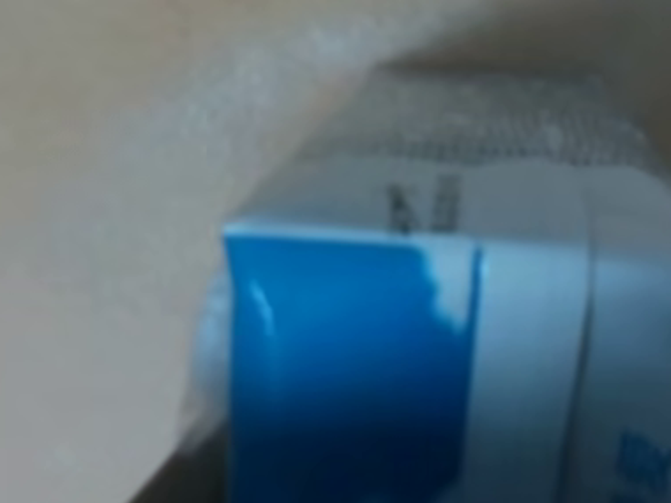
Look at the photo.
As for the point at column 175, row 154 and the point at column 518, row 380, the farther away is the point at column 175, row 154.
As far as I can tell, the point at column 322, row 422 is 8.2 cm from the camera.
The segment joining the point at column 322, row 422 and the point at column 175, row 154 has a length of 11.8 cm.
For the point at column 108, row 103 versus the point at column 297, row 262, the deeper object is the point at column 108, row 103.
distance from the point at column 108, row 103 to the point at column 569, row 87 is roughly 8.1 cm
The range from the camera to the point at column 329, row 73 is 18.5 cm.
In this image, the depth of the point at column 569, row 87 is roughly 17.5 cm.
distance from the point at column 297, row 262 to the point at column 329, row 73 is roughly 11.1 cm
